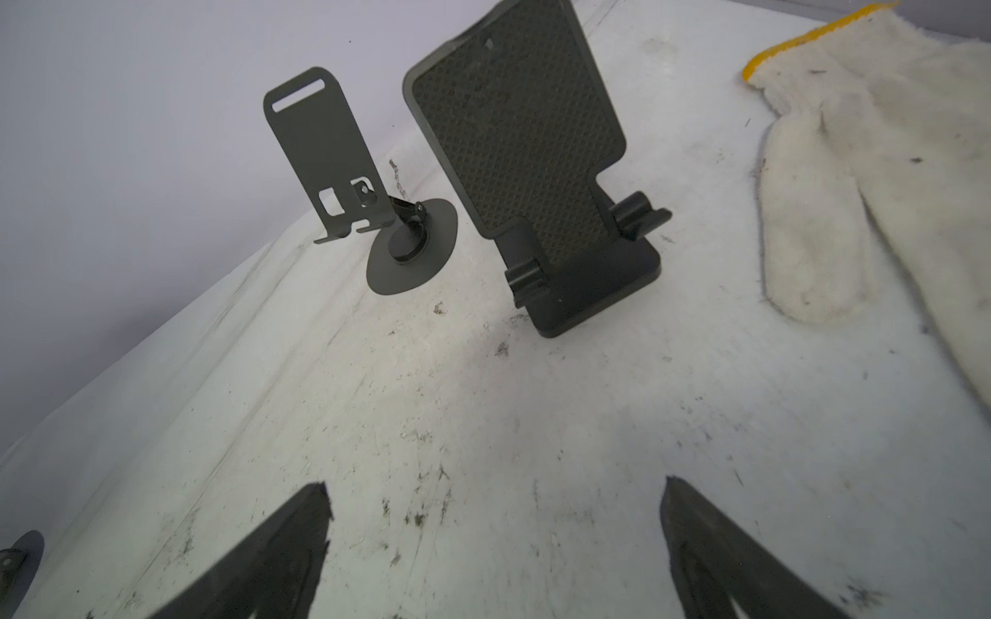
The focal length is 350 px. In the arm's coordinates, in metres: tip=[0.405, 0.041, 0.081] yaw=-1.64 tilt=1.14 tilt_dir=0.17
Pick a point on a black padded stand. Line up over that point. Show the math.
Black padded stand: pixel (507, 99)
Going straight down, the gripper lands at: (557, 519)
Offset right in the image ≈ 0.025 m (measured parallel to the ground, though from here the point appears left of the landing spot)
Offset up in the image ≈ 0.122 m
Image right, in the arm's axes = (cos(yaw), sin(yaw)) = (cos(-1.64), sin(-1.64)) = (-0.069, -0.998)
Image up, in the arm's axes = (-sin(yaw), cos(yaw)) = (0.998, -0.069)
Move = offset right × image right + offset up × image up = 0.025 × (-0.069, -0.998) + 0.122 × (0.998, -0.069) = (0.120, -0.033) m
Target = tip + move = (0.405, 0.041) + (0.120, -0.033) = (0.525, 0.008) m
Distance to move = √(0.120² + (-0.033)²) = 0.124 m
Lined up already (within 0.02 m)? 0.124 ≥ 0.02, so no
